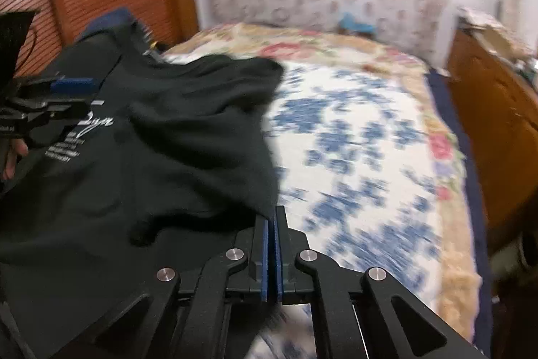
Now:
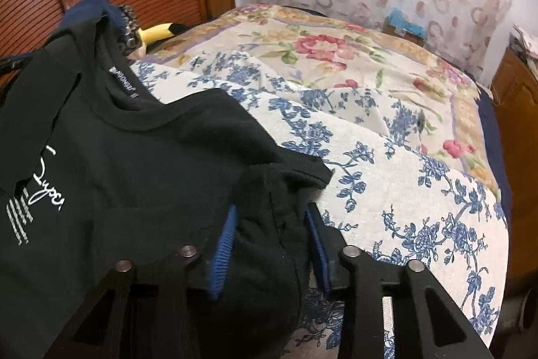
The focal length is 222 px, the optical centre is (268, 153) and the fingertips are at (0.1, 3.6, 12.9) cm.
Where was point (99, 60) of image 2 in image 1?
[135, 48]
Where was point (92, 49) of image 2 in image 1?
[129, 41]
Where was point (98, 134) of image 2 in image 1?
[145, 82]
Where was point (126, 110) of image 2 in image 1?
[162, 70]
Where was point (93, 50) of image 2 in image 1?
[129, 42]
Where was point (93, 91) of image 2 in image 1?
[133, 64]
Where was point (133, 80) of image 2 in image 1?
[160, 59]
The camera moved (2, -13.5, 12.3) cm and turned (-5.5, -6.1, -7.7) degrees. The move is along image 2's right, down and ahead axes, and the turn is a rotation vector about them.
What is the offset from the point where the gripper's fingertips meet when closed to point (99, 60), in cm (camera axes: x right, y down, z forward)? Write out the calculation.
Same point in image 1: (135, 48)
Lens distortion: too large to triangulate
Depth ≈ 18.0 cm
Right of the camera ≈ -19.2 cm
Down from the camera ≈ -10.5 cm
Offset = (right, down, depth) − fingertips = (-19.2, -10.5, 18.0) − (0.1, 3.6, 12.9) = (-19.3, -14.1, 5.1) cm
Would the fingertips close on that exact spot? no
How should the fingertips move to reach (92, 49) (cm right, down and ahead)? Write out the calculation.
Same point in image 1: (129, 41)
Lens distortion: too large to triangulate
Depth ≈ 17.4 cm
Right of the camera ≈ -20.4 cm
Down from the camera ≈ -12.1 cm
Offset = (right, down, depth) − fingertips = (-20.4, -12.1, 17.4) − (0.1, 3.6, 12.9) = (-20.5, -15.7, 4.5) cm
Would the fingertips close on that exact spot? no
